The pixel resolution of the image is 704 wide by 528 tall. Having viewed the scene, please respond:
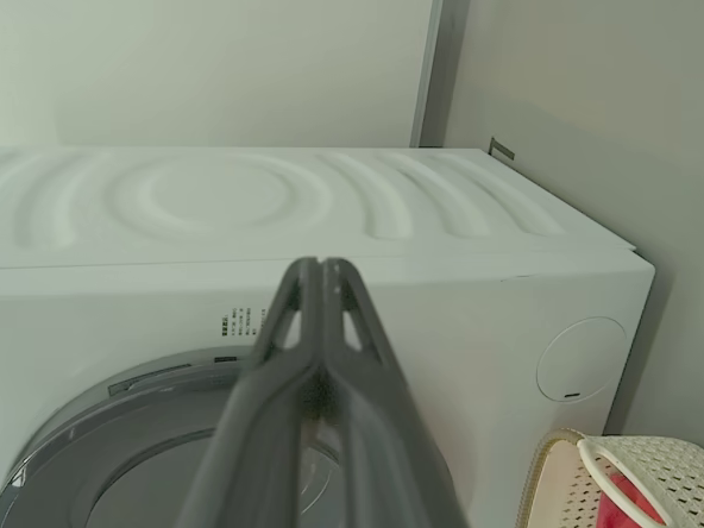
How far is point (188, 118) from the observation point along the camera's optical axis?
68.9cm

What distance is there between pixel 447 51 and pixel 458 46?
2.7cm

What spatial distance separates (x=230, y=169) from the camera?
0.519m

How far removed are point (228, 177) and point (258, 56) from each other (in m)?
0.246

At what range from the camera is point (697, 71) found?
16.96 inches

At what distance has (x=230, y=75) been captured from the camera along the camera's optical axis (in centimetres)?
67.7

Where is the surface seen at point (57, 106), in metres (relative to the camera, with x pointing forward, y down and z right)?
(0.640, -0.182, -0.342)

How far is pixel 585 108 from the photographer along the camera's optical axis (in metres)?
0.524

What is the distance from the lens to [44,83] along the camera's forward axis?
624 mm

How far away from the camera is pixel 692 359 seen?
0.451m

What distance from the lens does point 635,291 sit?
1.459ft

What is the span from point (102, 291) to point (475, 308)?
0.240 m

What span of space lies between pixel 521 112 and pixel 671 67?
180 millimetres

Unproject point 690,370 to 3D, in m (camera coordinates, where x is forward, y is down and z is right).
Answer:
(0.454, 0.077, 0.245)

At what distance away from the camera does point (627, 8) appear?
18.88 inches

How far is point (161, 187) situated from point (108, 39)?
10.60 inches

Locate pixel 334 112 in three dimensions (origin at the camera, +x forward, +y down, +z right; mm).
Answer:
(737, -193, -23)
